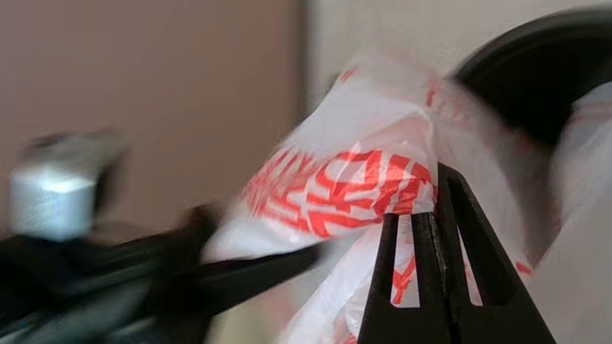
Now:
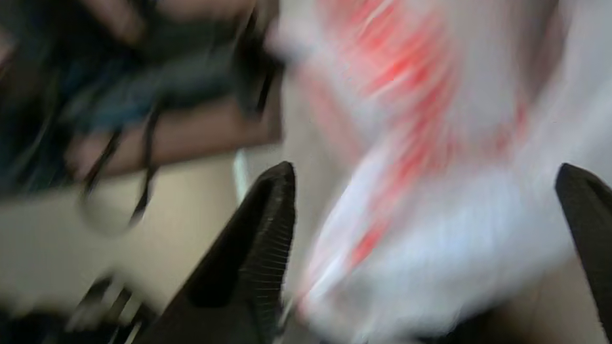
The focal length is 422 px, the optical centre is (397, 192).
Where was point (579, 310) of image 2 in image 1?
out of view
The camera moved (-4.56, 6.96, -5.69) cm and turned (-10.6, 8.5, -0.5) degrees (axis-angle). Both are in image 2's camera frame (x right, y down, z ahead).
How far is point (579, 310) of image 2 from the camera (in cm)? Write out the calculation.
Match in image 1: out of view, so can't triangulate
Estimated depth ≈ 60.0 cm
